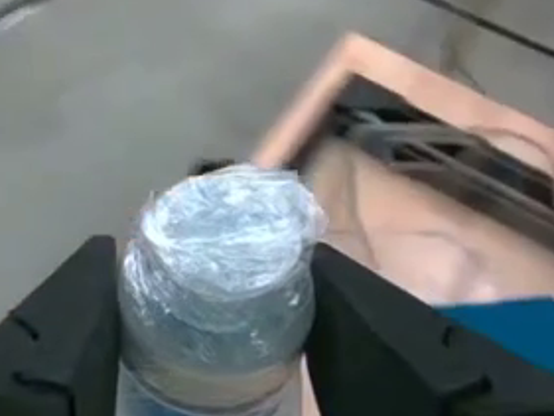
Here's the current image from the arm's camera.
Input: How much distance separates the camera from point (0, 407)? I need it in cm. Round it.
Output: 4 centimeters
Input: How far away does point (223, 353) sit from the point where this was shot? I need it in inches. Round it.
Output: 4 inches
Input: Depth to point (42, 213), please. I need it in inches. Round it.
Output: 57 inches
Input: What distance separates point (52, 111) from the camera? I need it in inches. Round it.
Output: 65 inches
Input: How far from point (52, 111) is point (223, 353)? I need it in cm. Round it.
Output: 171 centimeters
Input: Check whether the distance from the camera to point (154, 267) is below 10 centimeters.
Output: yes
